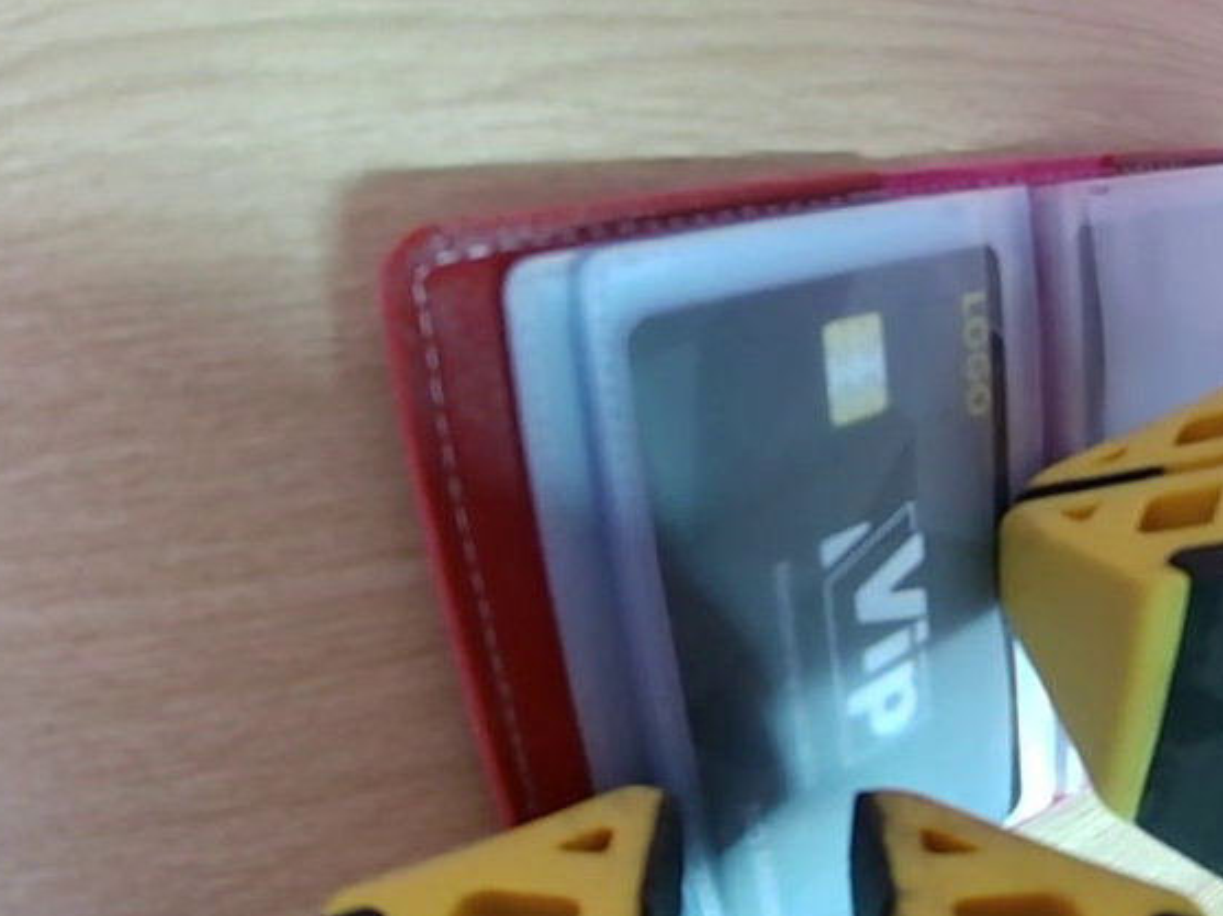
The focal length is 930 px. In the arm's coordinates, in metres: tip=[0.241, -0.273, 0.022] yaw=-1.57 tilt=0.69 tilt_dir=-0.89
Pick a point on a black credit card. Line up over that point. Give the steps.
Black credit card: at (817, 418)
Spot straight below the gripper: (748, 803)
Gap right in the picture ≈ 0.008 m
Gap up in the picture ≈ 0.043 m
Picture right, in the arm's axes = (cos(yaw), sin(yaw)) = (cos(-1.57), sin(-1.57)) = (0.001, -1.000)
Picture up, in the arm's axes = (-sin(yaw), cos(yaw)) = (1.000, 0.001)
Move = gap right * picture right + gap up * picture up = 0.008 * (0.001, -1.000) + 0.043 * (1.000, 0.001) = (0.043, -0.008) m
Goal = tip + move = (0.241, -0.273) + (0.043, -0.008) = (0.284, -0.281) m
Length of the move = sqrt(0.043^2 + (-0.008)^2) = 0.044 m
Lined up before moving (within 0.02 m)? 0.044 >= 0.02, so no
